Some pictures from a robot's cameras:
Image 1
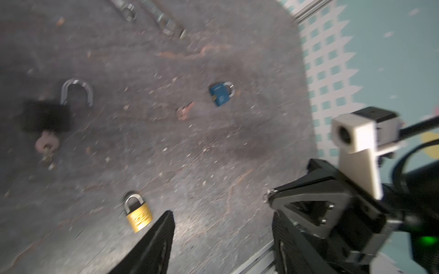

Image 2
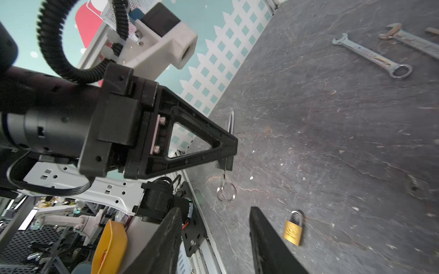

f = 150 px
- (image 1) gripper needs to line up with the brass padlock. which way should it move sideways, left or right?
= left
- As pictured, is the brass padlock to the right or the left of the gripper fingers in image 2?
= right
